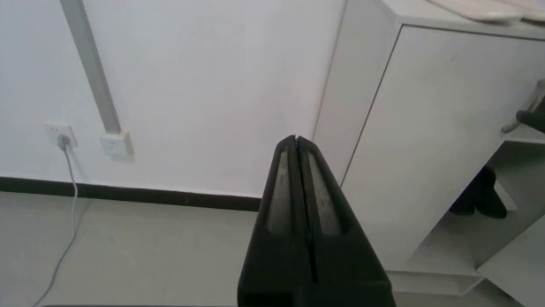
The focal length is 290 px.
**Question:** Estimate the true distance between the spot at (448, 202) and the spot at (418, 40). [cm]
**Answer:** 36.1 cm.

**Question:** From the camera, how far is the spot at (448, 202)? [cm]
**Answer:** 57.3 cm.

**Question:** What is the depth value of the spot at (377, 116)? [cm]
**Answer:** 43.6 cm.

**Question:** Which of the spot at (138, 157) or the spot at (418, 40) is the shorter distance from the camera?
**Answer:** The spot at (418, 40).

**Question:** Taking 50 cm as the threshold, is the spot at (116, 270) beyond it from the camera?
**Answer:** Yep.

